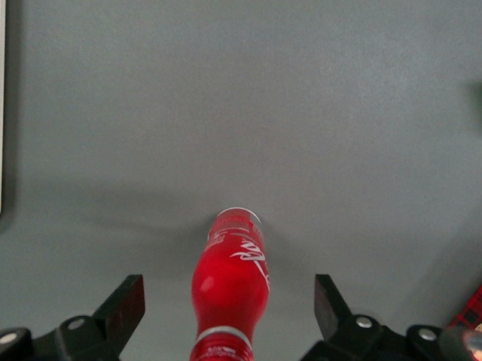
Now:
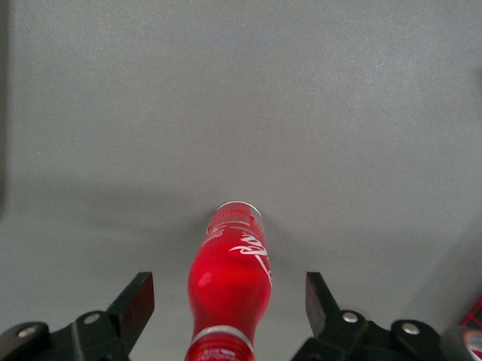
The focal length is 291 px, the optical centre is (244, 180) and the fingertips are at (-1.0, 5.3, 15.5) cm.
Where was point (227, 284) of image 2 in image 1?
[228, 288]
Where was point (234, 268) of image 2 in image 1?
[234, 273]
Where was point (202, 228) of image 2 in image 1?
[204, 232]
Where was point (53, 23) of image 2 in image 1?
[63, 38]
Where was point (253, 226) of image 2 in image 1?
[252, 232]
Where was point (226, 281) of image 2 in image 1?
[227, 285]
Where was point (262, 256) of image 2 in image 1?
[260, 261]
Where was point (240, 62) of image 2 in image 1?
[240, 75]
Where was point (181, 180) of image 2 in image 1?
[184, 186]
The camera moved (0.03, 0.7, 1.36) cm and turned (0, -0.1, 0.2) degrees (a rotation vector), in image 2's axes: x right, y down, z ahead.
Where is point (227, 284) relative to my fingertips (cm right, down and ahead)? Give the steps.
Same point in image 1: (228, 288)
Lens distortion: small
With the camera's turn undone = (228, 288) rotated by (0, 0.1, -0.2) degrees = (229, 288)
Parallax in y = 288 - 284 = 4 px, too small to triangulate
Depth ≈ 15.5 cm
Right of the camera = (x - centre x) × depth / focal length = (227 - 244) × 15.5 / 291 = -0.9 cm
Down from the camera = (y - centre y) × depth / focal length = (284 - 180) × 15.5 / 291 = 5.5 cm
From the fingertips = (right, down, depth) - fingertips = (-0.9, 5.5, 15.5) - (-1.0, 5.3, 15.5) = (0.1, 0.2, 0.0) cm
If I closed now, would that point be between the fingertips? yes
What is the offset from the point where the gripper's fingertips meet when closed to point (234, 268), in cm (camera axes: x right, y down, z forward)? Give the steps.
Same point in image 1: (234, 273)
Lens distortion: small
With the camera's turn undone = (234, 273) rotated by (0, 0.1, -0.2) degrees = (235, 273)
Parallax in y = 273 - 268 = 5 px, too small to triangulate
Depth ≈ 16.4 cm
Right of the camera = (x - centre x) × depth / focal length = (234 - 244) × 16.4 / 291 = -0.6 cm
Down from the camera = (y - centre y) × depth / focal length = (268 - 180) × 16.4 / 291 = 5.0 cm
From the fingertips = (right, down, depth) - fingertips = (-0.6, 5.0, 16.4) - (-1.0, 5.3, 15.5) = (0.4, -0.3, 0.9) cm
If I closed now, would that point be between the fingertips? maybe
